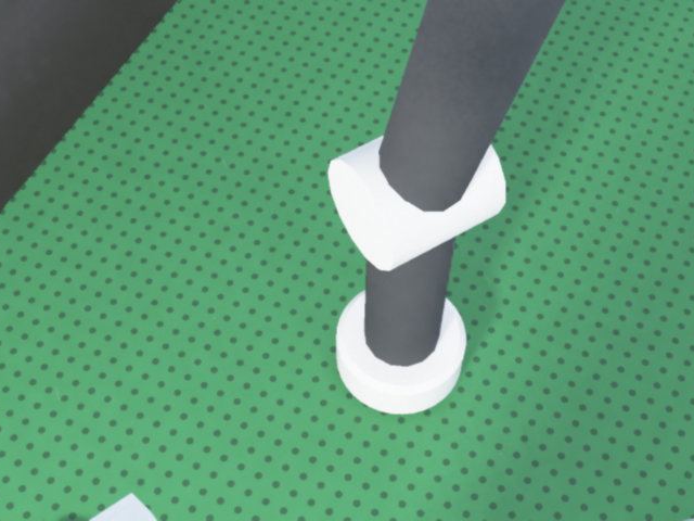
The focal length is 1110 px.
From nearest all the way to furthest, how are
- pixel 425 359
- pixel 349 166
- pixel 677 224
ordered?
1. pixel 349 166
2. pixel 425 359
3. pixel 677 224

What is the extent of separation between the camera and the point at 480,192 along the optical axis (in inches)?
21.23

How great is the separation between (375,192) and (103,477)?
27.4cm

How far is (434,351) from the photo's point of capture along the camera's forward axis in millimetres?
679

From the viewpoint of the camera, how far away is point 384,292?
0.61 metres

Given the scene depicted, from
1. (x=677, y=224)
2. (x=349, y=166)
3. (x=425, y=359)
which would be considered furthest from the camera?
(x=677, y=224)

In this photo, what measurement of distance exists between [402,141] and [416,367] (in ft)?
0.73

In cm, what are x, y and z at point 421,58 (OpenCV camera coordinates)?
(2.9, -7.8, 43.2)

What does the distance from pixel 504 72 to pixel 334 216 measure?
14.61 inches

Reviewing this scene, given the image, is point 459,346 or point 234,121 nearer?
point 459,346

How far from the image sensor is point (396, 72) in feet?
2.78

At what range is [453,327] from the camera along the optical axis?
68.9cm

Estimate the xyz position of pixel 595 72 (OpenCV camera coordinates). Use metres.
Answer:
(0.190, -0.144, 0.848)

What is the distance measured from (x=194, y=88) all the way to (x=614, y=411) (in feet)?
1.27

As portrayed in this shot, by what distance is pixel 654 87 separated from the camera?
841 millimetres

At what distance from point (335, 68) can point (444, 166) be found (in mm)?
384

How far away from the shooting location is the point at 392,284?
0.60 metres

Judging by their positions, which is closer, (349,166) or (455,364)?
(349,166)

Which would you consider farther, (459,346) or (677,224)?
(677,224)

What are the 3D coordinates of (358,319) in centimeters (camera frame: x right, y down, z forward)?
(0.7, 3.7, 69.2)

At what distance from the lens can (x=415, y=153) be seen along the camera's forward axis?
48.3 centimetres

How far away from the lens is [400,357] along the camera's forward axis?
2.180 ft

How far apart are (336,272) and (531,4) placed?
39.6cm
